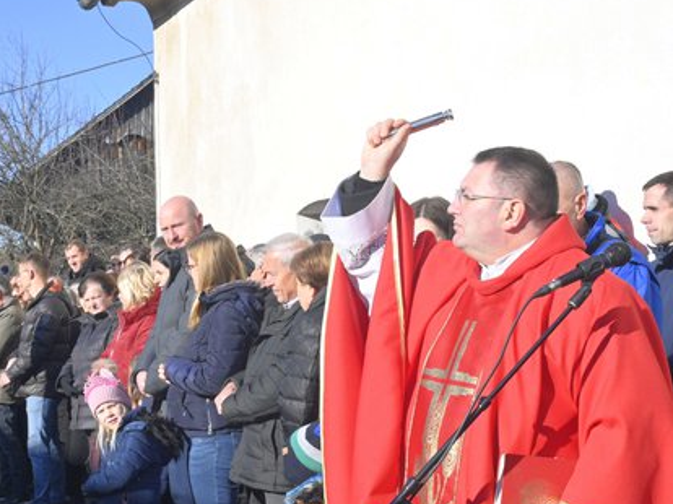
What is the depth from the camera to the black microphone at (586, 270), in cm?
292.2
